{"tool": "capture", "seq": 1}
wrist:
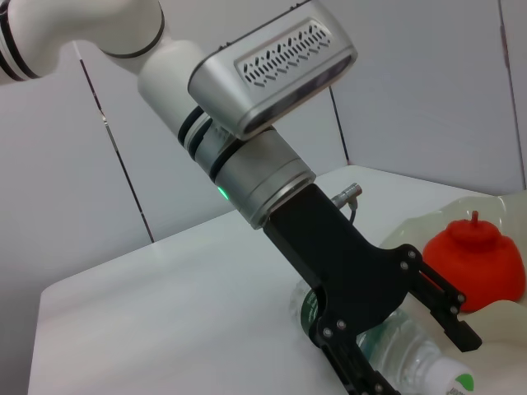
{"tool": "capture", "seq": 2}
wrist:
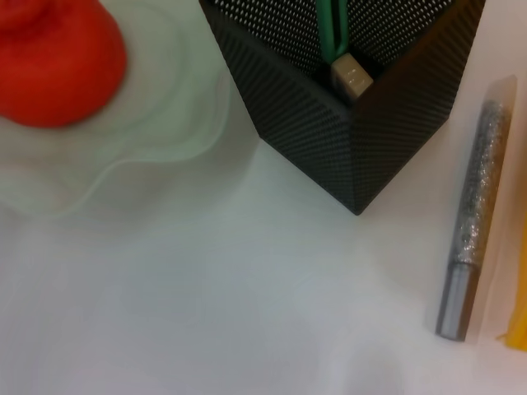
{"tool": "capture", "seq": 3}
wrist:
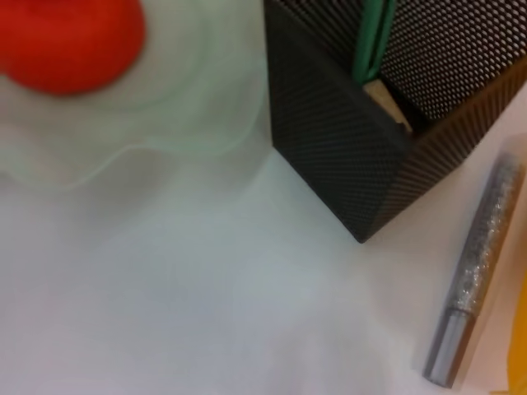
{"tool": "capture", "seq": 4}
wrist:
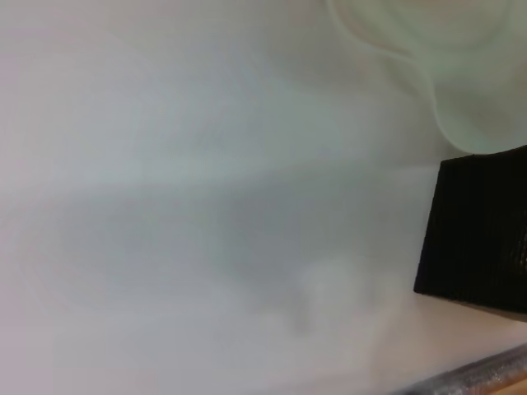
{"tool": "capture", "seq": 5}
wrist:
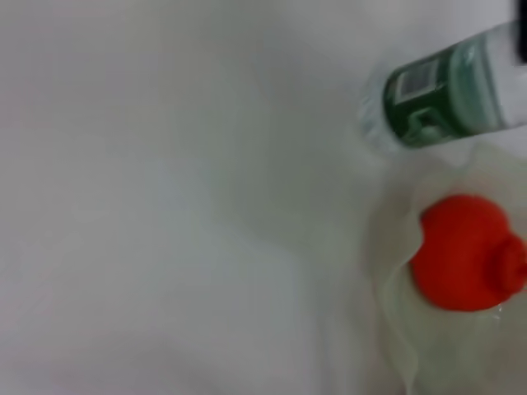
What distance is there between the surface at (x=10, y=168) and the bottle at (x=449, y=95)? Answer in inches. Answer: About 9.5 inches.
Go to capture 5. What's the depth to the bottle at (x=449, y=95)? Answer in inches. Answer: About 11.6 inches.
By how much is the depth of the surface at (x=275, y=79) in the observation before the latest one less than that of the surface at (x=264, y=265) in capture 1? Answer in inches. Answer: 16.5 inches.
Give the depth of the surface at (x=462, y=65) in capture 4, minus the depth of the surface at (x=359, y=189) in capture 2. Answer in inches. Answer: 2.2 inches.
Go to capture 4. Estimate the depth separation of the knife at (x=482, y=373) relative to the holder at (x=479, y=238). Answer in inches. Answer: About 1.5 inches.
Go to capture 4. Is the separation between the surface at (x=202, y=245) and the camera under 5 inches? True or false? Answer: False.
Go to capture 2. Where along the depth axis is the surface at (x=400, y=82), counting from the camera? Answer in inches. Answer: About 6.4 inches.
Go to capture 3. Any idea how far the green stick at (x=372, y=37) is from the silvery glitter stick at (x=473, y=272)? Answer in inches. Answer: About 4.6 inches.
